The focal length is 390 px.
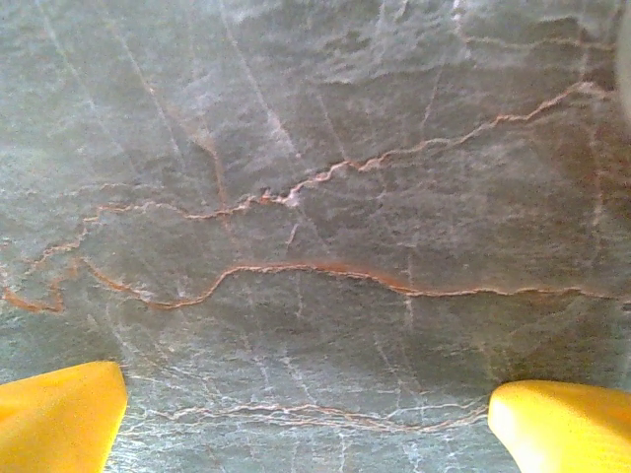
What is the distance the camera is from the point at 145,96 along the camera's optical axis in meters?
0.06

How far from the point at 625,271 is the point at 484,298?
25 millimetres

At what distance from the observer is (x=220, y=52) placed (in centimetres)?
6.0

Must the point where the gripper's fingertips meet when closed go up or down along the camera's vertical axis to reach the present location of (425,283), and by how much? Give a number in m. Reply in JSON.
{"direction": "up", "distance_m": 0.026}

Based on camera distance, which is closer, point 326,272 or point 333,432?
point 326,272

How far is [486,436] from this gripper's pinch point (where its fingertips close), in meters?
0.04

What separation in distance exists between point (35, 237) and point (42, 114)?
2.7 cm

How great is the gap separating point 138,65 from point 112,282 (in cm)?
4.5

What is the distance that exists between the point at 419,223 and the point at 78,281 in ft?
0.24

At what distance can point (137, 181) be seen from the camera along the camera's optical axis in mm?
72

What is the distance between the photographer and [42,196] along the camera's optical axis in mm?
75

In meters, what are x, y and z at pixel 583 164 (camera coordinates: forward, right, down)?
(0.063, 0.045, -0.012)

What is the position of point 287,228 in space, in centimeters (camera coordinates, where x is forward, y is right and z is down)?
(7.3, -0.4, -0.2)

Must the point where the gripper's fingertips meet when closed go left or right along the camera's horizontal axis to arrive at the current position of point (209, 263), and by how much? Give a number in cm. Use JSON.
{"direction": "left", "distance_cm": 2.2}

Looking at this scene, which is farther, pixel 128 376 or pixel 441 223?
pixel 128 376

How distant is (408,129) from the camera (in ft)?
0.21

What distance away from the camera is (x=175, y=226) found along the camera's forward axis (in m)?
0.07

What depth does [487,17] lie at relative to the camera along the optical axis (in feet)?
0.18

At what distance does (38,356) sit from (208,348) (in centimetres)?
4.5

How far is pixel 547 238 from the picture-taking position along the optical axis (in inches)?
2.74

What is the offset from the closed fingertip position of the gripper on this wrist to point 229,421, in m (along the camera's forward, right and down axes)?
(0.007, -0.022, 0.013)

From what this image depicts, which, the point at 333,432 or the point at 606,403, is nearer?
the point at 606,403

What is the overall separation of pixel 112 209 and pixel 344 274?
0.05 metres

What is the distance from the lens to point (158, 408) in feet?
0.33

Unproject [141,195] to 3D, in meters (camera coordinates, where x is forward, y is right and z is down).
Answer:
(0.073, -0.032, -0.008)
